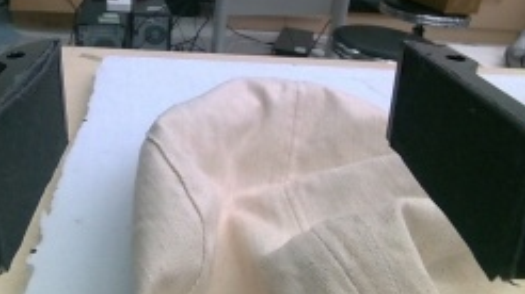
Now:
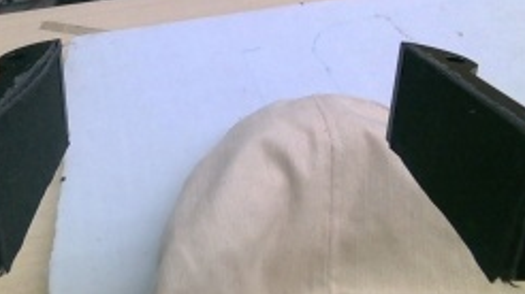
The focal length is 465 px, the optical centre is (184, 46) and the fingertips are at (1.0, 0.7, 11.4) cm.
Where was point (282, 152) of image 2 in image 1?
[260, 86]
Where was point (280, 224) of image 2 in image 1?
[252, 129]
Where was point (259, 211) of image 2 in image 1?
[234, 121]
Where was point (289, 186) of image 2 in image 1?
[262, 106]
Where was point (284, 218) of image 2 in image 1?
[256, 128]
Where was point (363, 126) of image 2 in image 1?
[324, 86]
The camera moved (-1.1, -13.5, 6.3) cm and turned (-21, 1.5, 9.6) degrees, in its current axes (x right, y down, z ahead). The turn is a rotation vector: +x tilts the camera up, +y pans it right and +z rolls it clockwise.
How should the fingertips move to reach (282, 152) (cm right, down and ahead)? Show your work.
Match in image 1: (260, 86)
Lens distortion: small
With the camera's turn undone = (260, 86) rotated by (21, -1.5, -9.6) degrees = (241, -100)
Disparity in y = -100 − 152 = -252 px
Pixels from centre = -100 − 46 = -146 px
Depth = (focal length × move down − pixels from centre × move ahead) ÷ disparity = (465 × (-13.5) − (-146) × 6.3) ÷ (-252) = (-6277.5 − (-919.8)) ÷ (-252) = -5357.7 ÷ (-252) = 21.3 cm
Right of the camera = (x − centre x) × depth ÷ focal length = (282 − 184) × 21.3 ÷ 465 = 4.5 cm
Down from the camera = (y − centre y) × depth ÷ focal length = (152 − 46) × 21.3 ÷ 465 = 4.9 cm
Offset = (right, down, depth) − fingertips = (4.5, 4.9, 21.3) − (1.0, 0.7, 11.4) = (3.5, 4.2, 9.9) cm
Between the fingers? no
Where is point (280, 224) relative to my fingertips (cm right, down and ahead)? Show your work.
Match in image 1: (252, 129)
Lens distortion: small
With the camera's turn undone = (252, 129) rotated by (21, -1.5, -9.6) degrees = (238, -54)
Disparity in y = -54 − 224 = -278 px
Pixels from centre = -54 − 46 = -100 px
Depth = (focal length × move down − pixels from centre × move ahead) ÷ disparity = (465 × (-13.5) − (-100) × 6.3) ÷ (-278) = (-6277.5 − (-630)) ÷ (-278) = -5647.5 ÷ (-278) = 20.3 cm
Right of the camera = (x − centre x) × depth ÷ focal length = (280 − 184) × 20.3 ÷ 465 = 4.2 cm
Down from the camera = (y − centre y) × depth ÷ focal length = (224 − 46) × 20.3 ÷ 465 = 7.8 cm
Offset = (right, down, depth) − fingertips = (4.2, 7.8, 20.3) − (1.0, 0.7, 11.4) = (3.2, 7.1, 8.9) cm
Between the fingers? no
